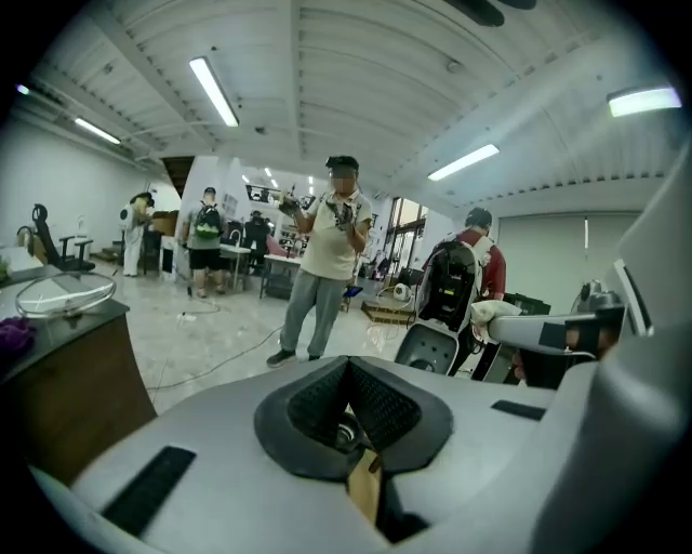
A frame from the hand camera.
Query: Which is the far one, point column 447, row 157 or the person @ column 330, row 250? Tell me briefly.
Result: Point column 447, row 157.
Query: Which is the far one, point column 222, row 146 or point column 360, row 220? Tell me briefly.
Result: Point column 222, row 146.
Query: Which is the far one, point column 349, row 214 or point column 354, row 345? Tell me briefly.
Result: Point column 354, row 345.
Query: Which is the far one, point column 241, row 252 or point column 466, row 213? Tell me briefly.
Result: Point column 466, row 213.
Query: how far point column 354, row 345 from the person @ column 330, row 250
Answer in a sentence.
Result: It comes to 128 centimeters.
